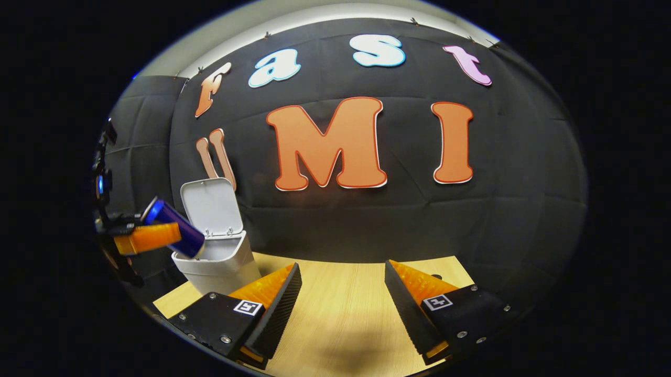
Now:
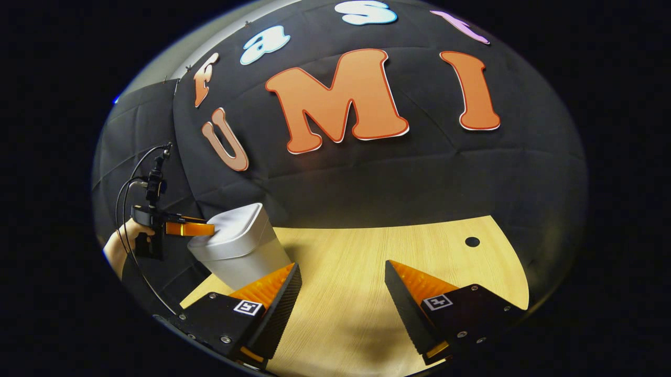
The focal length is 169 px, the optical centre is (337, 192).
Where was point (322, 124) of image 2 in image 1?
[310, 167]
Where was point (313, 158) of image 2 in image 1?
[298, 197]
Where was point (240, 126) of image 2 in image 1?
[234, 152]
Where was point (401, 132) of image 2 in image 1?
[379, 184]
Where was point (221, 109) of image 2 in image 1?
[221, 130]
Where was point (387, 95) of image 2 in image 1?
[373, 148]
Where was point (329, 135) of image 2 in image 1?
[316, 179]
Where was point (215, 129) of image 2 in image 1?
[210, 147]
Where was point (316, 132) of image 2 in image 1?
[304, 174]
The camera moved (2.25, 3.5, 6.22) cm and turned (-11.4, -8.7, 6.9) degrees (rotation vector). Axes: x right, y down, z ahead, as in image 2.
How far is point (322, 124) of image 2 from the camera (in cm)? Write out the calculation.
Match in image 1: (310, 167)
Lens distortion: too large to triangulate
Depth ≈ 47.2 cm
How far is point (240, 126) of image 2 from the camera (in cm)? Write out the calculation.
Match in image 1: (234, 152)
Lens distortion: too large to triangulate
Depth ≈ 51.8 cm
